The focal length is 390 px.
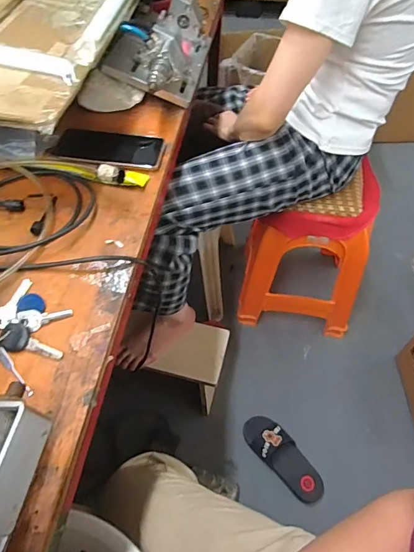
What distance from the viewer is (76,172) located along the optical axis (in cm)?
55.2

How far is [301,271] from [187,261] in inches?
26.20

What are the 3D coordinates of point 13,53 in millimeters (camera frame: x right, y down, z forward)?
(-256, -296, 502)

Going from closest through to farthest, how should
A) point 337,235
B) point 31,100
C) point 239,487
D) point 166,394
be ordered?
point 31,100
point 337,235
point 239,487
point 166,394

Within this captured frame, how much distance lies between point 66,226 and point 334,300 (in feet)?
2.574

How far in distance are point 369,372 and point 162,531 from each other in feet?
2.758

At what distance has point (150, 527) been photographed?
1.668ft

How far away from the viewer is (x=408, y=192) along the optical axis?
1660 millimetres

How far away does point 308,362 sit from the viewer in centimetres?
118.6

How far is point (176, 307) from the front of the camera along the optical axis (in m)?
0.893

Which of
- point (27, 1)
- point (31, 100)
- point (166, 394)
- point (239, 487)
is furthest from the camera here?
point (166, 394)

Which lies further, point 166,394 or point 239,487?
point 166,394

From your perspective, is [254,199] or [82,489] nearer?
[254,199]

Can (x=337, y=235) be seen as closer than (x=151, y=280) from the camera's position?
No

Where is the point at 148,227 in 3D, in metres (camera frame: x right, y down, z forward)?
(-0.079, -0.068, 0.528)

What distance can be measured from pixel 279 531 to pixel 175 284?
445 millimetres

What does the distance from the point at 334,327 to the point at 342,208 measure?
48.9cm

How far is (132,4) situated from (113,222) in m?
0.392

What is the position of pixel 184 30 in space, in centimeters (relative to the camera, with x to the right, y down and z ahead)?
(-4.7, -51.4, 77.0)

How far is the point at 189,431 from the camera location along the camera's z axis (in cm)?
104.5

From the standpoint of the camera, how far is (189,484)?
564mm

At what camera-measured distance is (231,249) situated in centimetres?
140.6

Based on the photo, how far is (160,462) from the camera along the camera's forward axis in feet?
2.081
